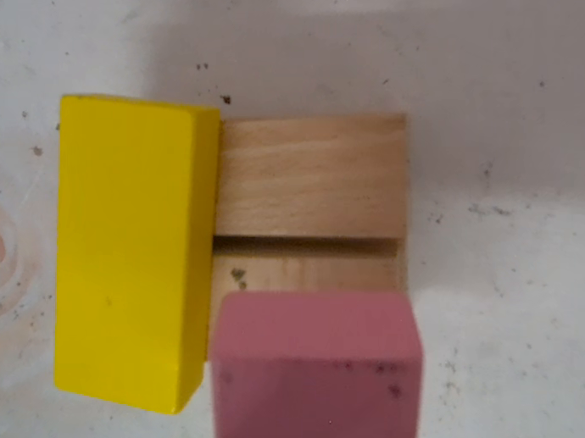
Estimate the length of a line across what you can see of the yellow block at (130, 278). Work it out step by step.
True size ~ 6.1 cm
Endpoints: (123, 403), (141, 101)
Apparent size = sqrt((141 - 123)**2 + (403 - 101)**2) = 303 px
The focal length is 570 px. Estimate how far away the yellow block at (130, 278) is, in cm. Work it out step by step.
Distance = focal length * true size / apparent size = 570 * 6.1 / 303 = 11.5 cm
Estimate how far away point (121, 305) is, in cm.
12.0
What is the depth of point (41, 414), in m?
0.180
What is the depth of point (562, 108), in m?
0.138
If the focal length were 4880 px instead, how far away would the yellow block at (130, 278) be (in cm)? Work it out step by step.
Distance = focal length * true size / apparent size = 4880 * 6.1 / 303 = 98.2 cm
